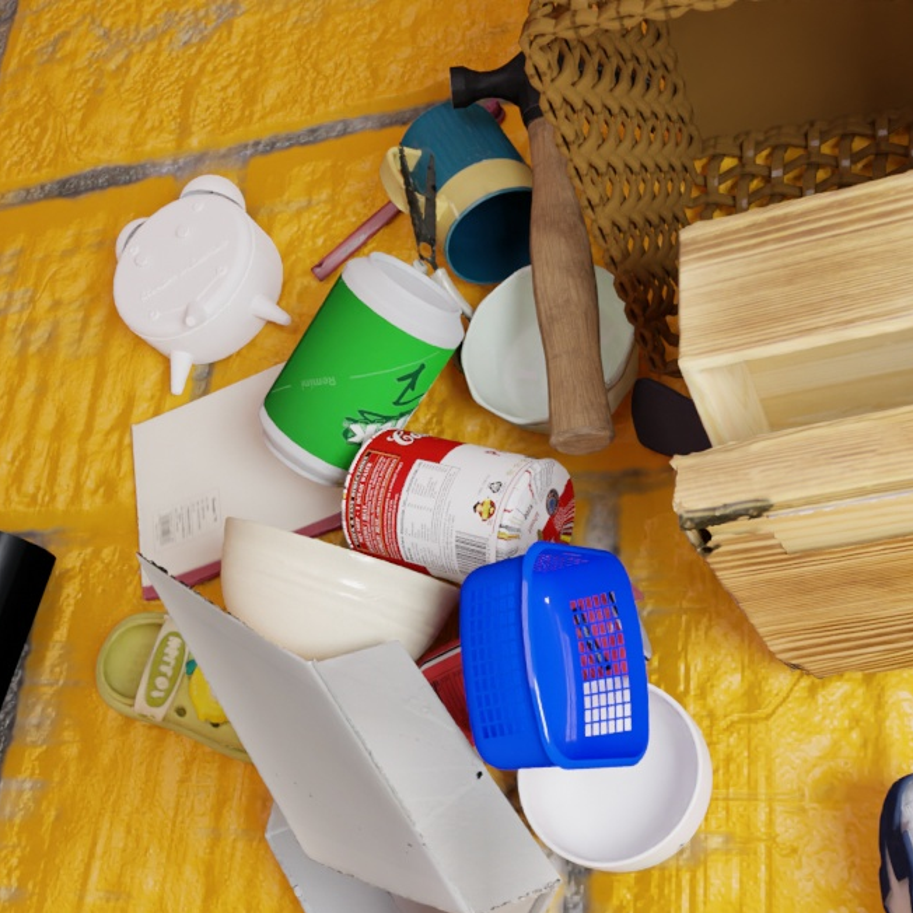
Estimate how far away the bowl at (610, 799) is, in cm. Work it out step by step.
Edges: (539, 840), (702, 733)
Actual size across the view ≈ 10.8 cm
Size in pixels = sqrt((702 - 539)^2 + (840 - 733)^2) = 195 px
Focal length ≈ 1280 px
Depth = focal length * actual size / size in pixels = 1280 * 10.8 / 195 = 70.9 cm
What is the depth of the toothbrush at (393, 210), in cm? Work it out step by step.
Edges: (311, 272), (501, 102)
Actual size across the view ≈ 19.2 cm
Size in pixels = sqrt((501 - 311)^2 + (272 - 102)^2) = 255 px
Depth = focal length * actual size / size in pixels = 1280 * 19.2 / 255 = 96.4 cm
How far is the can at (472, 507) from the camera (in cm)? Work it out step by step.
Edges: (344, 489), (570, 534)
Actual size across the view ≈ 14.2 cm
Size in pixels = sqrt((570 - 344)^2 + (534 - 489)^2) = 230 px
Depth = focal length * actual size / size in pixels = 1280 * 14.2 / 230 = 79.0 cm
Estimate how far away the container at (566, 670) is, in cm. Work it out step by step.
Edges: (558, 543), (558, 768)
Actual size across the view ≈ 11.8 cm
Size in pixels = 768 - 543 = 225 px
Depth = focal length * actual size / size in pixels = 1280 * 11.8 / 225 = 67.1 cm
